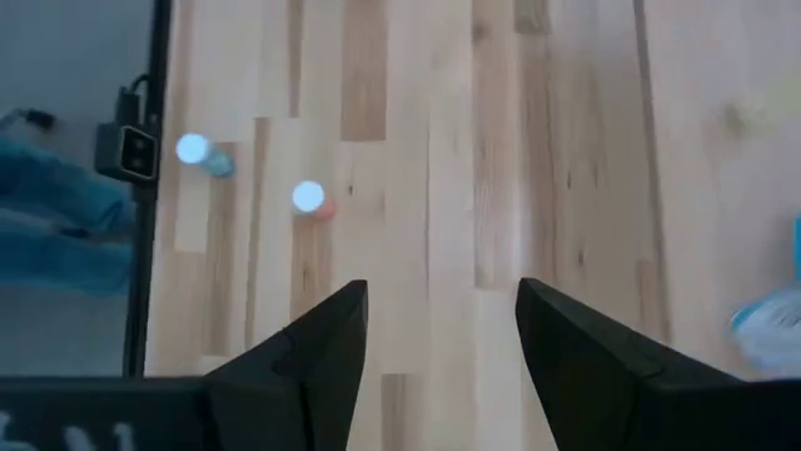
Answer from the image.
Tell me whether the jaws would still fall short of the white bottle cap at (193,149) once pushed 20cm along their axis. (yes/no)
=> yes
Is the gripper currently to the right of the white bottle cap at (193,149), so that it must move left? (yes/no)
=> yes
